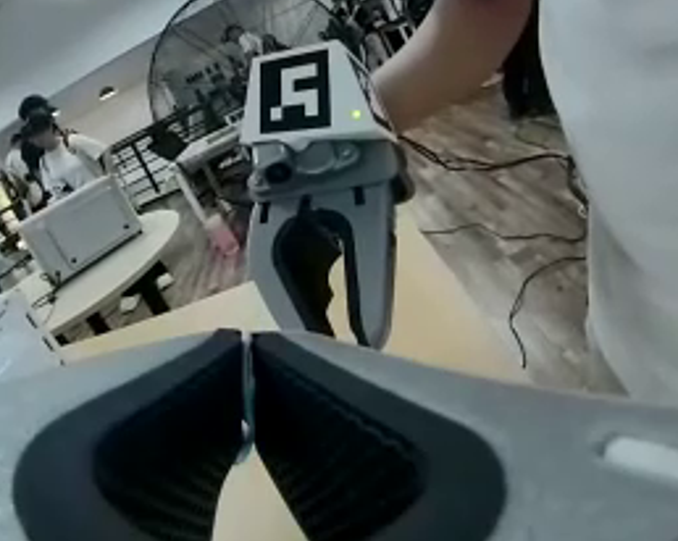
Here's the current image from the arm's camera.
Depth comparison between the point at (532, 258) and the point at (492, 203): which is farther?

The point at (492, 203).

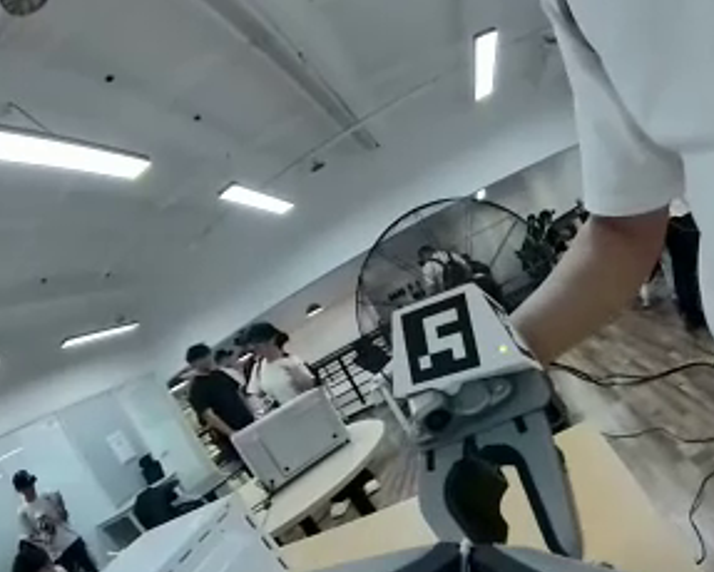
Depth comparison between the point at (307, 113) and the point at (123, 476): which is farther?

The point at (123, 476).

